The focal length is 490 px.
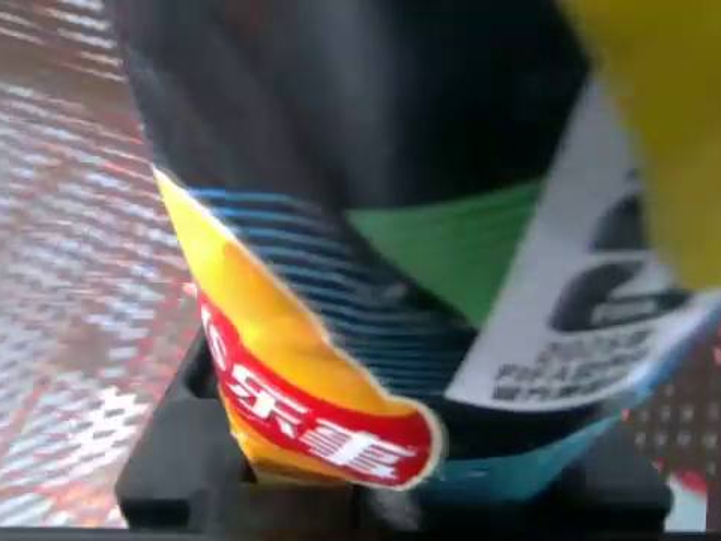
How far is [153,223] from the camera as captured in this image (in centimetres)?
27.1

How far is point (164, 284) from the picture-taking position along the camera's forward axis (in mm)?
261

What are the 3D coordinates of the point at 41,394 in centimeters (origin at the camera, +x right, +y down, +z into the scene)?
(-16.7, 6.5, 24.5)

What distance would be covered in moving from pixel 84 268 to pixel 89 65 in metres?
0.122

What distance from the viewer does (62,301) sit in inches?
10.19

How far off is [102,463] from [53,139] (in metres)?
0.192

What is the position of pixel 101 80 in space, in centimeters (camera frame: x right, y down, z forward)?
(-15.7, -11.5, 28.9)

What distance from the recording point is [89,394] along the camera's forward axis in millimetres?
246

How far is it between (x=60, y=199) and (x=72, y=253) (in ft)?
0.119

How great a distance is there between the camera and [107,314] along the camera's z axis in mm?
257

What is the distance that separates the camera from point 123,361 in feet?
0.821

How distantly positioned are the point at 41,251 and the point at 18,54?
12.6 centimetres

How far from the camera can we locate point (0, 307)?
0.846 ft

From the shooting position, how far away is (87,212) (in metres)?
0.274

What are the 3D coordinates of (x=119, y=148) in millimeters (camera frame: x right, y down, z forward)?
(-143, -73, 285)

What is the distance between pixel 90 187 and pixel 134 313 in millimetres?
83

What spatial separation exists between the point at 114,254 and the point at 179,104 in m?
0.259

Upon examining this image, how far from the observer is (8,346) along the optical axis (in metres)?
0.252
